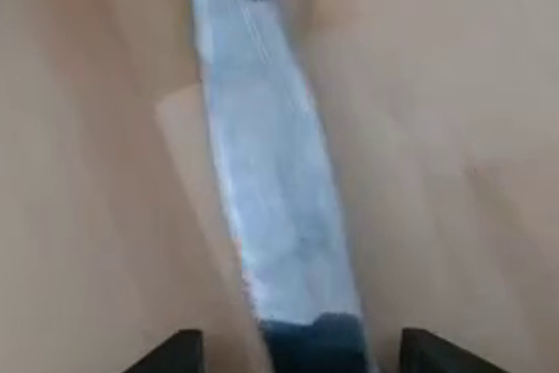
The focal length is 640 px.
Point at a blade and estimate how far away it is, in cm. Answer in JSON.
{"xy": [274, 175], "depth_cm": 10.6}
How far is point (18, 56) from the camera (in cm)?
11.6
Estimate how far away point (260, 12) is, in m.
0.108
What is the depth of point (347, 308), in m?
0.103
